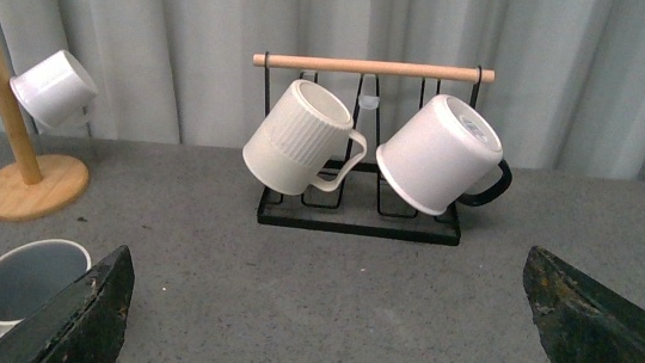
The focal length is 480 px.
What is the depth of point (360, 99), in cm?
46.9
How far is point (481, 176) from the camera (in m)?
0.45
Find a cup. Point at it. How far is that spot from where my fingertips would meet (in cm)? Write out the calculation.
Where the fingertips would meet: at (317, 258), depth ≈ 10.0 cm
Cup: at (307, 127), depth ≈ 45.5 cm
Forward = object depth − fingertip depth = 45.5 − 10.0 = 35.5 cm
Right of the fingertips ≈ 1.8 cm
Down from the fingertips ≈ -4.6 cm
Distance = √(forward² + right² + down²) = √(35.5² + 1.8² + (-4.6)²) = 35.8 cm
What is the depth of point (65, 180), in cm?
60.0
